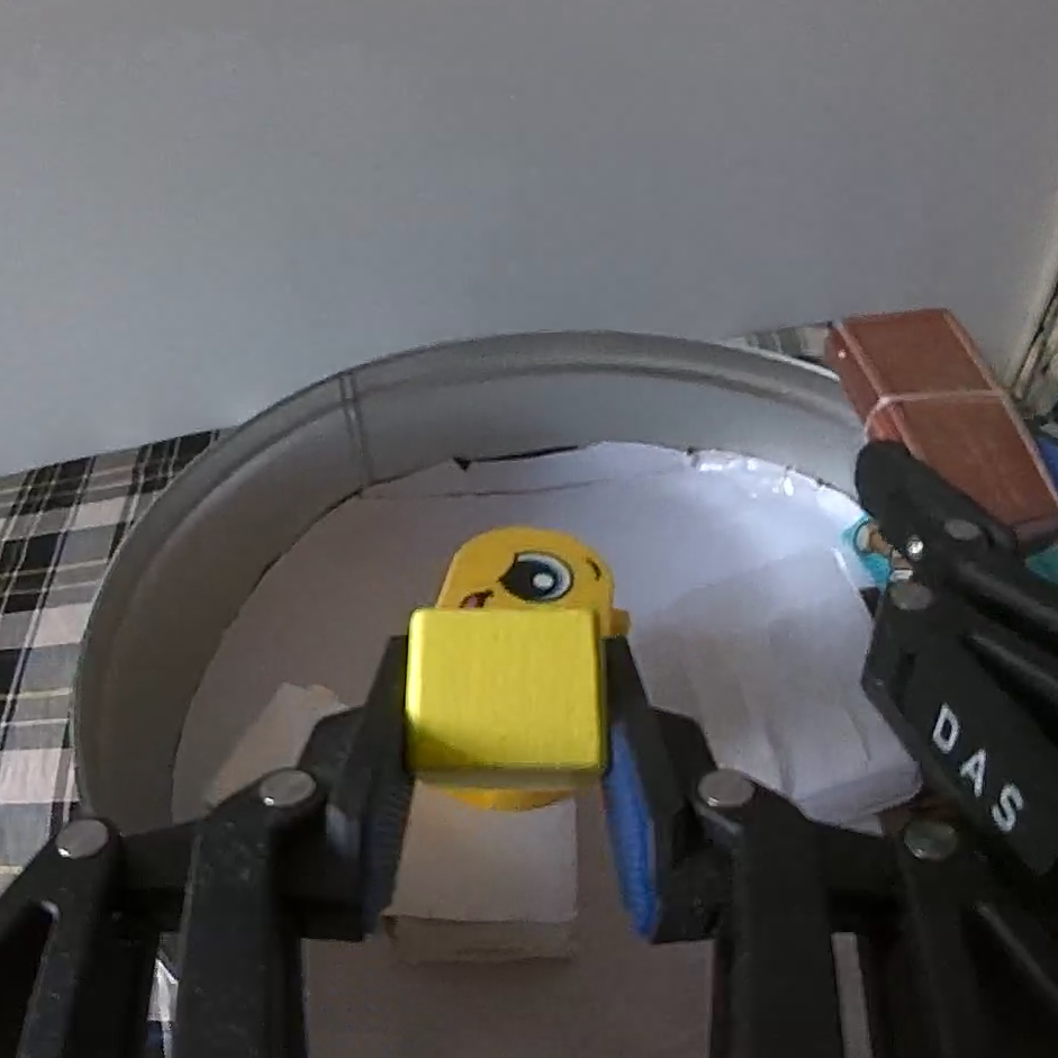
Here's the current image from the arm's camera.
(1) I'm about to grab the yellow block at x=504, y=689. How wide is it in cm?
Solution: 2.8 centimeters
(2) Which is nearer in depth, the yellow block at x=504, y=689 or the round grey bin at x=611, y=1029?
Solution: the yellow block
